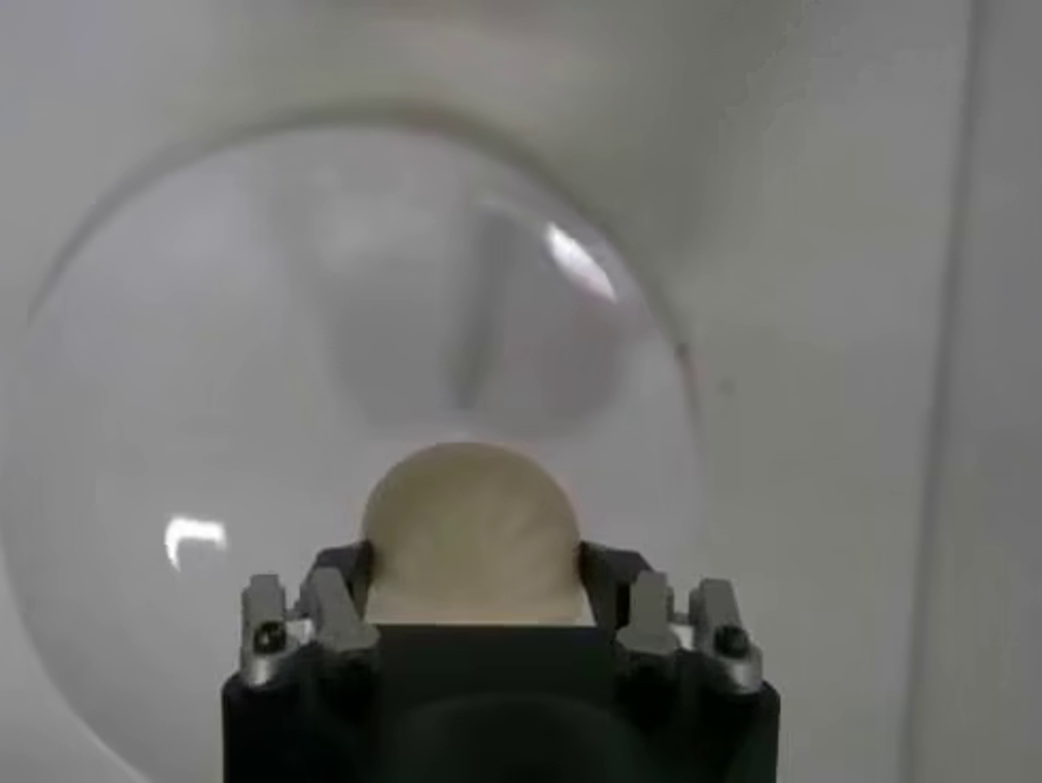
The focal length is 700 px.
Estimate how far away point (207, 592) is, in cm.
32.6
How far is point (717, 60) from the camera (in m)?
0.348
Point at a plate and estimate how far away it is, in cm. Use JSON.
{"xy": [183, 403], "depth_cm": 32.0}
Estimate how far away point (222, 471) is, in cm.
32.4
